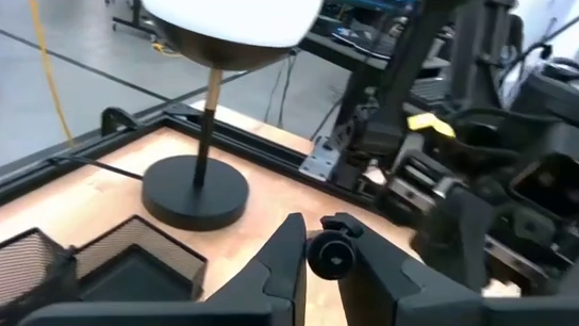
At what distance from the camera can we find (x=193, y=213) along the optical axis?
1.460ft

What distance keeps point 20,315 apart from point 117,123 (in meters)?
0.42

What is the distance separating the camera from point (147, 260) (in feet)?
1.26

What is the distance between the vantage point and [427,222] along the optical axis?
219mm

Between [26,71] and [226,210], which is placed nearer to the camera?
[226,210]

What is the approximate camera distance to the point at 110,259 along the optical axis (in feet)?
1.21

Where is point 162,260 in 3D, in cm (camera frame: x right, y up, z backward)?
(-14.2, -10.8, -37.9)

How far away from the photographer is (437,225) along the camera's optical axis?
20.9 centimetres

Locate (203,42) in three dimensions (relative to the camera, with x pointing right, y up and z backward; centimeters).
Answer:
(-8.3, 11.7, -33.2)

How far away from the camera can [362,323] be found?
0.08 meters

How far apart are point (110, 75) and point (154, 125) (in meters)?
2.84

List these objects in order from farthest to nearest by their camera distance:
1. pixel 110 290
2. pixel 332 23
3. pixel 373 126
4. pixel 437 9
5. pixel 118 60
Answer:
pixel 118 60, pixel 332 23, pixel 373 126, pixel 437 9, pixel 110 290

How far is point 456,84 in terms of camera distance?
0.36m

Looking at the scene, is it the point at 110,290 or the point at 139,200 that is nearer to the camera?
the point at 110,290

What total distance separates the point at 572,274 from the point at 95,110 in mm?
2804

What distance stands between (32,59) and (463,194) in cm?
369.6

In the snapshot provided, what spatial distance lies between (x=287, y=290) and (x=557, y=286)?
0.670ft

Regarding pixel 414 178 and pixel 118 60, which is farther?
pixel 118 60

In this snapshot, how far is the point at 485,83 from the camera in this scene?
1.163 feet

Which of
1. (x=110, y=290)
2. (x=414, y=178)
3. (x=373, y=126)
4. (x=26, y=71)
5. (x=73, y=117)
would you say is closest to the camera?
(x=414, y=178)

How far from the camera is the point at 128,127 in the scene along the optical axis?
1.949 ft

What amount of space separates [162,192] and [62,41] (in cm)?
387.3

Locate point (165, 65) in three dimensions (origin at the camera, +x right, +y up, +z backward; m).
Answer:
(-1.303, 1.022, -3.589)
